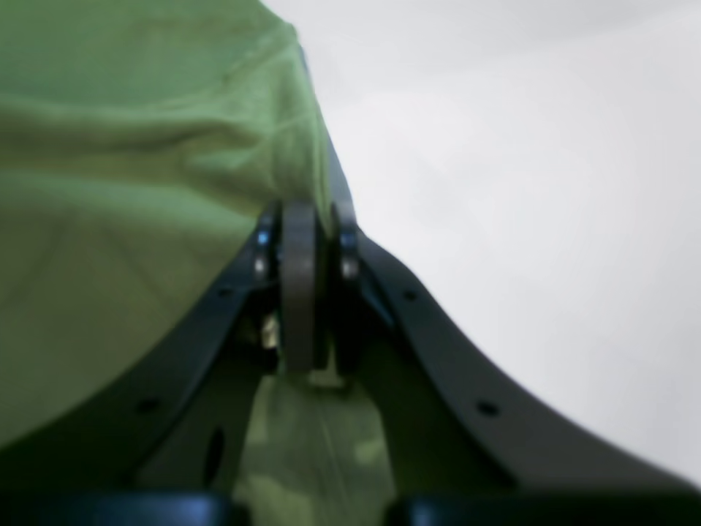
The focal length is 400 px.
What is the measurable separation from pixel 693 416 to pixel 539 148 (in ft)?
0.428

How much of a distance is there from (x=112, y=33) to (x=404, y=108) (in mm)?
128

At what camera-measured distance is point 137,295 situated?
0.149 metres

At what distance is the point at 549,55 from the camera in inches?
6.99

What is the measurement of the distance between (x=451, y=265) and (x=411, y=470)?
117 mm

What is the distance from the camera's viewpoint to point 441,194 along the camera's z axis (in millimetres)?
180

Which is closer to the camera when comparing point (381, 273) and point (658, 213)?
point (381, 273)

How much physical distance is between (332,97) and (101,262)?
0.120m

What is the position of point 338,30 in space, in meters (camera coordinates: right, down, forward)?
(-0.006, -0.105, 0.182)

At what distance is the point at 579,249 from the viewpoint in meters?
0.179

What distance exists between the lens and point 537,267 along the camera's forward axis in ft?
0.589

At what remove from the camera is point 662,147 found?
176 millimetres

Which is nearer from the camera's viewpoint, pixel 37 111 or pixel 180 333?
pixel 180 333

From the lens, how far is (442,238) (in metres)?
0.180

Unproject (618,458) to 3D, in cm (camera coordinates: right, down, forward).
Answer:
(3.3, 2.4, 5.2)

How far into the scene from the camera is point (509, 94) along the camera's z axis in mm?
178

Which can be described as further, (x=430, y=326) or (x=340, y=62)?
(x=340, y=62)

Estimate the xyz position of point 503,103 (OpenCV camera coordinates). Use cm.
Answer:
(6.5, -6.9, 17.8)

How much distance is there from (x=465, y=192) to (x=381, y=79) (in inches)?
2.46

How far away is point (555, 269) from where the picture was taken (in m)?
0.179

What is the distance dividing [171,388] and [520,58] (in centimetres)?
18.9
